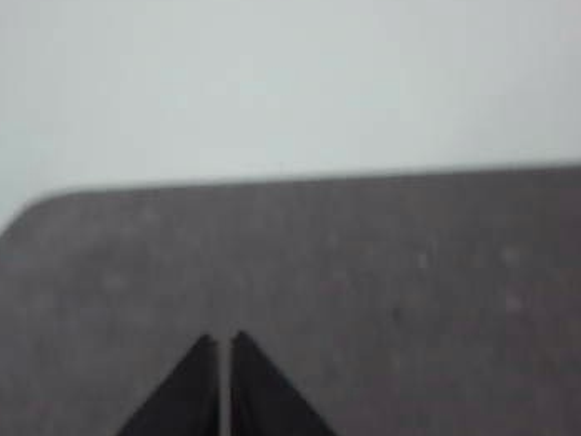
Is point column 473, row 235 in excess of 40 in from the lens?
No.
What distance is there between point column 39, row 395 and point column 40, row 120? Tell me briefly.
Around 14.1 in, point to point.
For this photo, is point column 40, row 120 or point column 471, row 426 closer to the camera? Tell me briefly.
Going with point column 471, row 426.
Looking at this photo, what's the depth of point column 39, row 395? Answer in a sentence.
I'd say 17.6 in.
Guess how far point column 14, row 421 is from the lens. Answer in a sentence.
It's roughly 16.8 in from the lens.
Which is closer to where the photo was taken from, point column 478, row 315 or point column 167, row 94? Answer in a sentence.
Point column 478, row 315 is closest.
